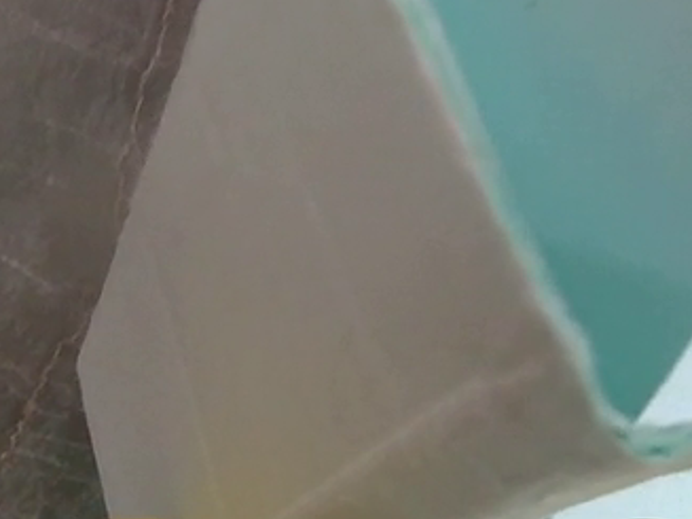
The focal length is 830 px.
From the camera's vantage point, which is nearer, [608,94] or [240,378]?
[608,94]

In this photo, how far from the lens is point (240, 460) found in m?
0.082

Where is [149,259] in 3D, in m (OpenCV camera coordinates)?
(-0.022, 0.000, 0.095)

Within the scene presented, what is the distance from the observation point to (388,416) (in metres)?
0.060

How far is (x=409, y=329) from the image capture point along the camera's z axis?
0.184ft

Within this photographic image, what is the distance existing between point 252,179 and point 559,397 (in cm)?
3.2

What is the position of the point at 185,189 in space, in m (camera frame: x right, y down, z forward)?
(-0.016, -0.007, 0.082)

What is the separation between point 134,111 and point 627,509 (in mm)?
142

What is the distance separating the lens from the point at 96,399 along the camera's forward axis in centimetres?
13.1

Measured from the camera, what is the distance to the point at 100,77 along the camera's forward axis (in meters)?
0.165

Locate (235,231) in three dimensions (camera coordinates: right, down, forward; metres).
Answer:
(-0.010, -0.002, 0.074)

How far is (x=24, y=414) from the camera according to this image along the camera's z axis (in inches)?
5.49

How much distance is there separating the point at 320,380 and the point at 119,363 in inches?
2.21

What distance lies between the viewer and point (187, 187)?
0.081 m

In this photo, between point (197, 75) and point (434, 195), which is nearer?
point (434, 195)

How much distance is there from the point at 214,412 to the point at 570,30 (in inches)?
2.12

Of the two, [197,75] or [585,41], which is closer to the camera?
[585,41]

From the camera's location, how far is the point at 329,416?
0.218ft

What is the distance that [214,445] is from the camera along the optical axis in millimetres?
88
